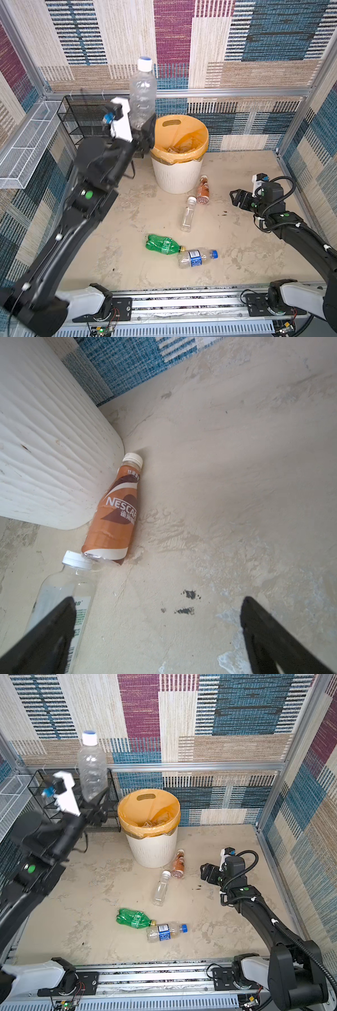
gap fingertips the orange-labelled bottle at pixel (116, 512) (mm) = 168
